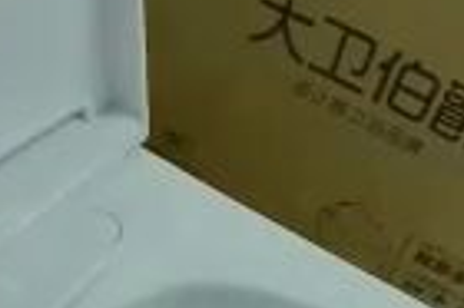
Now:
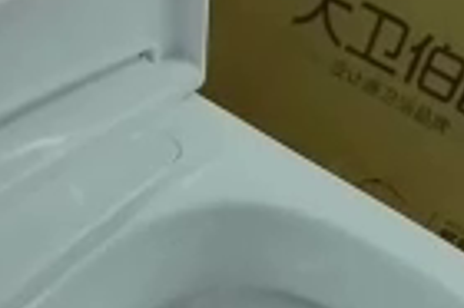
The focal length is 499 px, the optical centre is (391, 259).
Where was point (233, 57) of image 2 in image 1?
[182, 87]
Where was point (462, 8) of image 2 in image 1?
[432, 21]
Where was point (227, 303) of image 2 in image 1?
out of view
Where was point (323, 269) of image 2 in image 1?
out of view
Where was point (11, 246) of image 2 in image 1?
out of view
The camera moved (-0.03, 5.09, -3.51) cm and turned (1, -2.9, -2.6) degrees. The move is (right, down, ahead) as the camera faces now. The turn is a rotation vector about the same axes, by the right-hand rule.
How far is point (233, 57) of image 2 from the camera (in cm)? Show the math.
Same point in image 1: (182, 87)
Lens distortion: too large to triangulate
Depth by eye ≈ 73.8 cm
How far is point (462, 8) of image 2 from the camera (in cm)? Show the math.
Same point in image 1: (432, 21)
Lens distortion: too large to triangulate
Depth by eye ≈ 58.5 cm
